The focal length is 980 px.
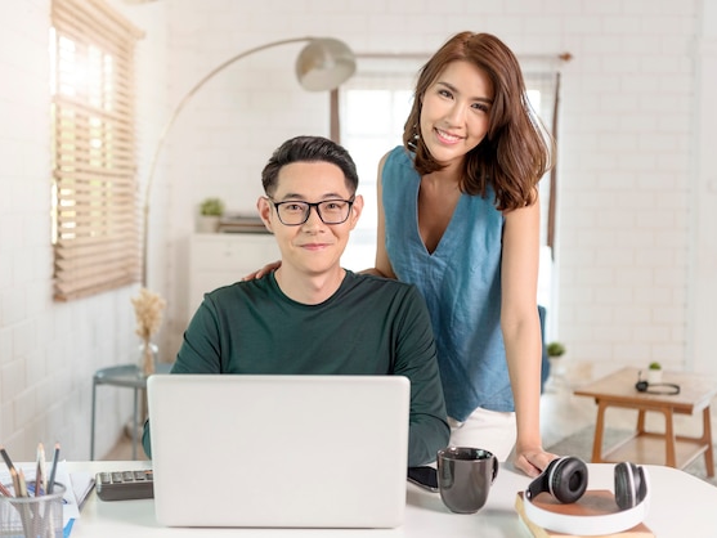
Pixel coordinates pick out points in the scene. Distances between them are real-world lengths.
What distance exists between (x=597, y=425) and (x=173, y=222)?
3.12 meters

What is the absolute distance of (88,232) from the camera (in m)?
4.23

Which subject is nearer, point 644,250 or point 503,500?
point 503,500

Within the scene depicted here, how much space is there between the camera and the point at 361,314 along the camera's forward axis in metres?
1.92

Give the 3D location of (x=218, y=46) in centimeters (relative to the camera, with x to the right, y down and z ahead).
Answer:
(-88, -140, 617)

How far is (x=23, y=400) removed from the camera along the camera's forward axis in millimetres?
3455

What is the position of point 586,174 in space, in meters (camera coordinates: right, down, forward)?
(1.47, -0.61, 6.33)

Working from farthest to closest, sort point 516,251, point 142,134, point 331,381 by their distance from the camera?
1. point 142,134
2. point 516,251
3. point 331,381

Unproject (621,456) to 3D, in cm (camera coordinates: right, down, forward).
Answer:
(115, 82, 429)

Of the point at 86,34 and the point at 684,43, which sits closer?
the point at 86,34

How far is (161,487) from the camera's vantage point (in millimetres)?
1344

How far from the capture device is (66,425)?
158 inches

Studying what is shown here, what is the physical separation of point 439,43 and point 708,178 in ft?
6.30

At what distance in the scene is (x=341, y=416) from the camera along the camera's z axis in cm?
129

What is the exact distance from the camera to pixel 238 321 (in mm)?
1903

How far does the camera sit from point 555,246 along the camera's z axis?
20.9ft

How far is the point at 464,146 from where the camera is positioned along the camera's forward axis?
198cm

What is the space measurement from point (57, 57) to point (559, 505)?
310 cm

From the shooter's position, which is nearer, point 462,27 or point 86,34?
point 86,34

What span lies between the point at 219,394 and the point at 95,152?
335 cm

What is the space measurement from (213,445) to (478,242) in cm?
94

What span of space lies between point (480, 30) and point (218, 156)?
183 cm

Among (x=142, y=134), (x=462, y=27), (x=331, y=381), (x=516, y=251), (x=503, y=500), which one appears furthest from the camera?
(x=462, y=27)
